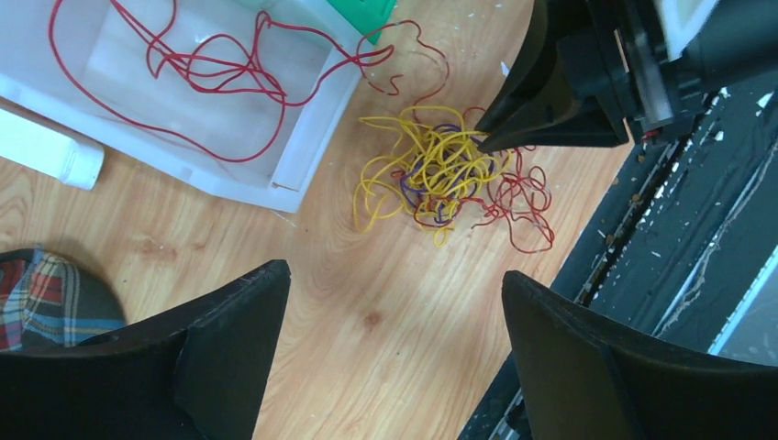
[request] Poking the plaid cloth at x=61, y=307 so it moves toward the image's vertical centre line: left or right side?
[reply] Left
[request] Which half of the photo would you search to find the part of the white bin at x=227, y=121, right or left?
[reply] Left
